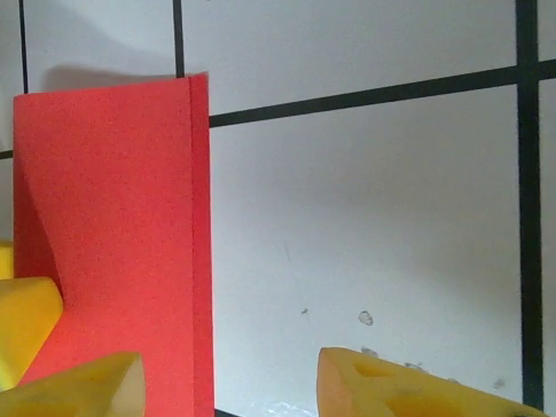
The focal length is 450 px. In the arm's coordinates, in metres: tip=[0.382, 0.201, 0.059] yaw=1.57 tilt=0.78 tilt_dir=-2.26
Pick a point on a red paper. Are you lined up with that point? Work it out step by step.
Red paper: at (110, 162)
Where the gripper would land, going straight down: (325, 326)
Error right in the image ≈ -0.082 m
Error up in the image ≈ 0.053 m
Image right, in the arm's axes = (cos(yaw), sin(yaw)) = (cos(1.57), sin(1.57)) = (0.001, 1.000)
Image up, in the arm's axes = (-sin(yaw), cos(yaw)) = (-1.000, 0.001)
Move = error right × image right + error up × image up = -0.082 × (0.001, 1.000) + 0.053 × (-1.000, 0.001) = (-0.053, -0.082) m
Target = tip + move = (0.382, 0.201) + (-0.053, -0.082) = (0.329, 0.119) m
Length of the move = √((-0.053)² + (-0.082)²) = 0.098 m
Lined up (within 0.02 m)? 0.098 ≥ 0.02, so no
